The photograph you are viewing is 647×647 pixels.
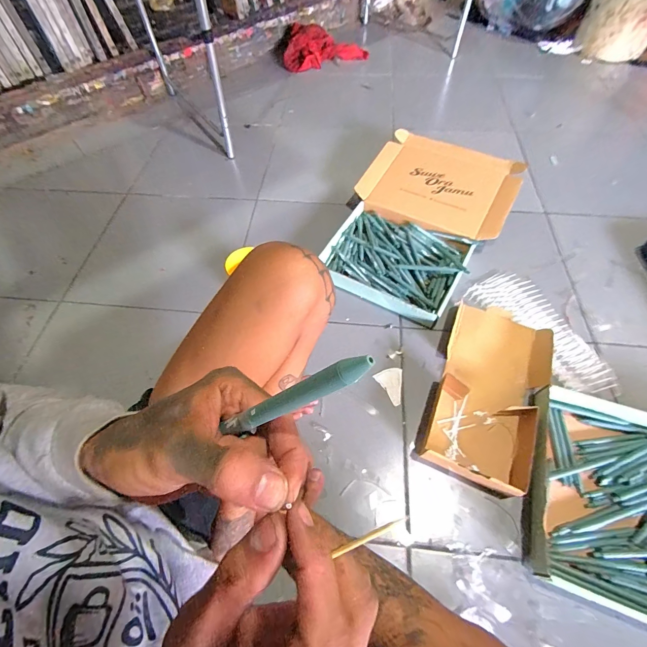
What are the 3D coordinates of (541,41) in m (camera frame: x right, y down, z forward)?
(0.849, -1.106, 1.336)

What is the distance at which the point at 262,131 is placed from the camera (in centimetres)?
116.4

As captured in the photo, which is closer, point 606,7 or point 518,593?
point 518,593

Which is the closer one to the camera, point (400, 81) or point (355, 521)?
point (355, 521)

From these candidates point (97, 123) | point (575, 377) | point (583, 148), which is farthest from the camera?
point (97, 123)

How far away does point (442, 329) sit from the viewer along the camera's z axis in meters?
0.741

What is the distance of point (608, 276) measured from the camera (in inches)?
32.13

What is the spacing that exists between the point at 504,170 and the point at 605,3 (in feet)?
3.074

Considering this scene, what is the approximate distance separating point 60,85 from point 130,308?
89.4 cm

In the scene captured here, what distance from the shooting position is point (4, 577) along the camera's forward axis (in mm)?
218

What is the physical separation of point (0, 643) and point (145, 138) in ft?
4.297

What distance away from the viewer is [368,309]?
2.512 ft

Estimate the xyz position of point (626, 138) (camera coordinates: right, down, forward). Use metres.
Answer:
(0.908, -0.558, 1.042)

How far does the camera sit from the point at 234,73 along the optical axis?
1340 mm

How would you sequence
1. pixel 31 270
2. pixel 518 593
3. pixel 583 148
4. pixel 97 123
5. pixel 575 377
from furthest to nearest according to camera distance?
pixel 97 123
pixel 583 148
pixel 31 270
pixel 575 377
pixel 518 593

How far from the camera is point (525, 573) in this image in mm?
516

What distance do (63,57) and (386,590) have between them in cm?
171.9

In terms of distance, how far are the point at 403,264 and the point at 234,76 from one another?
1.160 meters

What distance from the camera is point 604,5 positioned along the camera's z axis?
1.196m

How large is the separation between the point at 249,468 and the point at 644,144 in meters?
1.441

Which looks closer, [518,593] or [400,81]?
[518,593]

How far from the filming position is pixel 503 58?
132.5cm

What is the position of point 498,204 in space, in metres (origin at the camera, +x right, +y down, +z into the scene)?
(0.422, -0.290, 0.830)
